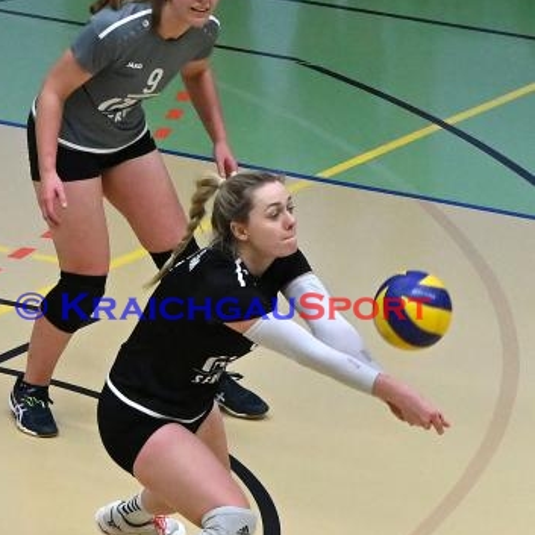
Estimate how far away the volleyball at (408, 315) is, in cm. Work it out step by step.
Opposite edges: (413, 270), (413, 349)
Actual size ≈ 21.8 cm
Size in the image = 349 − 270 = 79 px
Focal length ≈ 3450 px
Depth = focal length × actual size ÷ size in the image = 3450 × 21.8 ÷ 79 = 952.0 cm
